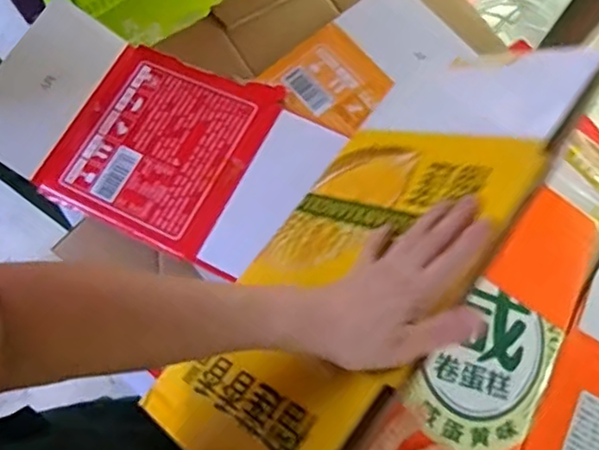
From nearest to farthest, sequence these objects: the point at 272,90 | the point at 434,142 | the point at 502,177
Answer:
the point at 502,177 → the point at 434,142 → the point at 272,90

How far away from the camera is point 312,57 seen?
0.719 m

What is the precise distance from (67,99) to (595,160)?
60.6 centimetres

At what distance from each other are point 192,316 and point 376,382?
0.404 ft

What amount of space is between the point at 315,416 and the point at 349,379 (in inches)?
1.27

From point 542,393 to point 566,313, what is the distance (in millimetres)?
75

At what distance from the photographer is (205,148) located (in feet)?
2.213

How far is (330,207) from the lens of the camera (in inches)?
22.17

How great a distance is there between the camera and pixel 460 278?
1.382ft

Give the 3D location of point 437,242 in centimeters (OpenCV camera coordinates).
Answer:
(9.4, 1.2, 43.9)

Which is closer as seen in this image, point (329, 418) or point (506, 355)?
point (329, 418)

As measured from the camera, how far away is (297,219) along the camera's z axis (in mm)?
580

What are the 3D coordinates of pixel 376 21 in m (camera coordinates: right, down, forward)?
(0.091, -0.242, 0.746)

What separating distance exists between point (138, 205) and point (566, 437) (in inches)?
17.95

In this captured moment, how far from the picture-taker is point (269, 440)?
0.422 meters

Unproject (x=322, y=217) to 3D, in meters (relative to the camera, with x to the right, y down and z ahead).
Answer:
(0.020, -0.007, 0.559)

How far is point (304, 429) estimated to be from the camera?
0.412 meters

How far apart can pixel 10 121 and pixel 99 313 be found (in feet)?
1.276

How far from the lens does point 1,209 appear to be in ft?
5.255

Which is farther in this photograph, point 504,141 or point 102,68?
point 102,68

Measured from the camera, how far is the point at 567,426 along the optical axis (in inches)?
22.14

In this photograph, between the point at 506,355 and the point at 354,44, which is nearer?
the point at 506,355

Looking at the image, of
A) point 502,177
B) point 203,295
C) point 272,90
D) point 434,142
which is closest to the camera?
point 203,295
